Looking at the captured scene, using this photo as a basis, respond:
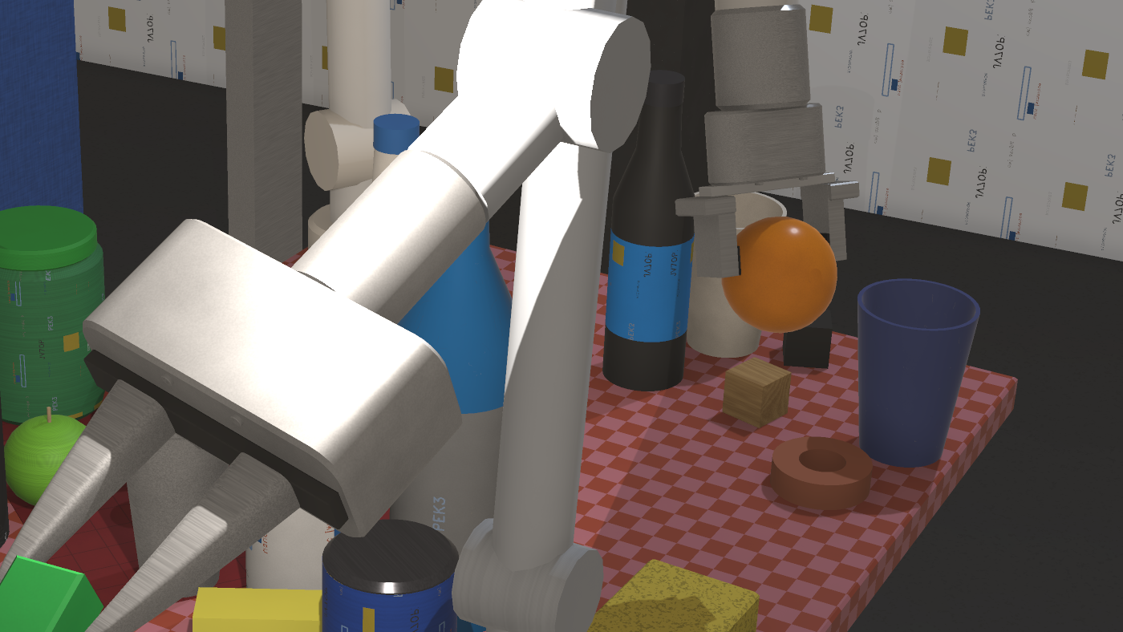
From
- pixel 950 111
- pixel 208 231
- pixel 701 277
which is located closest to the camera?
pixel 208 231

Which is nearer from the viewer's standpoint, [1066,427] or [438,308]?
[438,308]

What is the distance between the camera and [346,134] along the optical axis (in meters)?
1.768

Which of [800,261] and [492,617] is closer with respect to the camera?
[492,617]

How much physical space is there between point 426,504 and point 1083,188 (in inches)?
98.61

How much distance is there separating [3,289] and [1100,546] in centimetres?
171.4

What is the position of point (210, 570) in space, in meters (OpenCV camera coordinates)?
(-0.121, 0.088, 0.783)

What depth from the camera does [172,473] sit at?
4.373ft

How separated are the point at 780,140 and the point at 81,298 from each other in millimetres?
510

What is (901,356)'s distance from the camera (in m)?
1.528

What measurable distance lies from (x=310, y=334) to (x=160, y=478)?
22.00 inches

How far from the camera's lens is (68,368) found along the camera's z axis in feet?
5.076

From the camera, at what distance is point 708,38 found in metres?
3.115

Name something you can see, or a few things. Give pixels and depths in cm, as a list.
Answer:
- jar [47, 311]: 152.3 cm
- bottle [650, 250]: 161.0 cm

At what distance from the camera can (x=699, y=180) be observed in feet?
10.532

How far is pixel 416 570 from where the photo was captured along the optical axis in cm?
121.5

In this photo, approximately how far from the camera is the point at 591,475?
5.058 feet

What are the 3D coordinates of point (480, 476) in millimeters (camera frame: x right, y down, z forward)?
(-47, 92, 1314)
